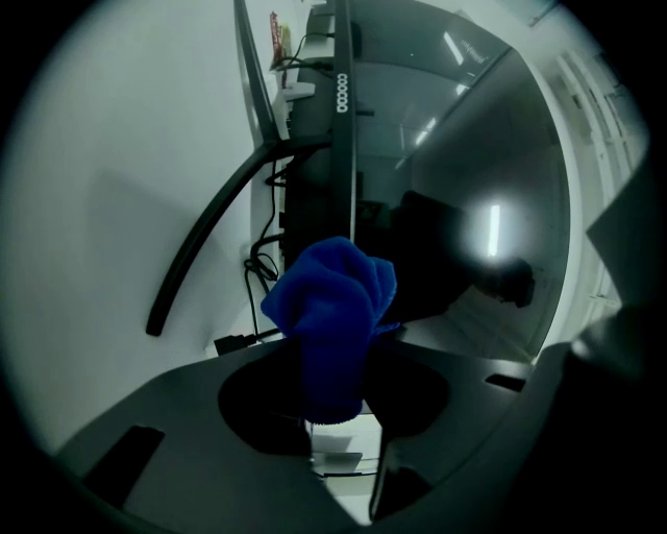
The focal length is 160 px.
the point at (221, 287) distance from lens - 5.1 inches
the blue cloth located at (330, 313) distance from lens - 3.1 inches
the point at (343, 256) distance from lens - 3.7 inches
the point at (204, 320) distance from lens - 4.2 inches
the point at (256, 153) distance from lens - 6.1 inches
the point at (329, 261) distance from lens - 3.6 inches
the point at (228, 222) depth (from camera) - 5.3 inches
